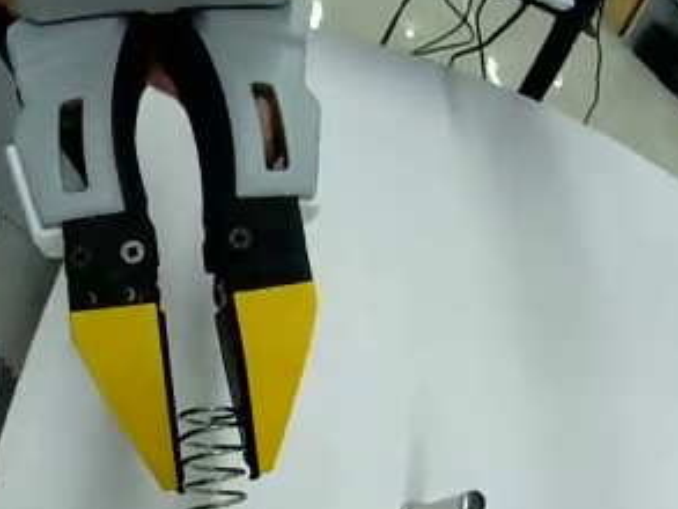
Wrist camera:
checking depth order, the spot at pixel (422, 396) or the spot at pixel (297, 109) nearer the camera?

the spot at pixel (297, 109)

checking depth order, the spot at pixel (517, 332) or the spot at pixel (260, 84) nearer the camera?

the spot at pixel (260, 84)

checking depth order, the spot at pixel (276, 142) or the spot at pixel (378, 158) nearer the camera?

the spot at pixel (276, 142)

Quick one: depth of the spot at pixel (149, 332)? A rough figure will do. Say it as you would aloud.

eleven centimetres

I'd like to know the distance between the spot at pixel (517, 332) and the spot at pixel (260, 84). A rough figure will do. Say it as you would aloud.

twenty-five centimetres

The spot at pixel (149, 332) is how far from the spot at pixel (378, 158)? A rough figure will do. Say it as you would aloud.

twenty-nine centimetres

